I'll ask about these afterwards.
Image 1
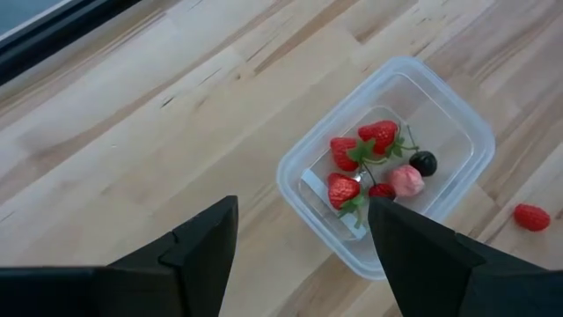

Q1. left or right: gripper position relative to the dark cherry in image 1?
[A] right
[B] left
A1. B

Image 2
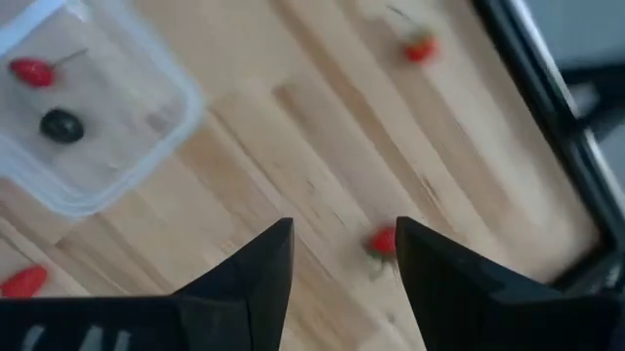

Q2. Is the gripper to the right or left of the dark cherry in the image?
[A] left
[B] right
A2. B

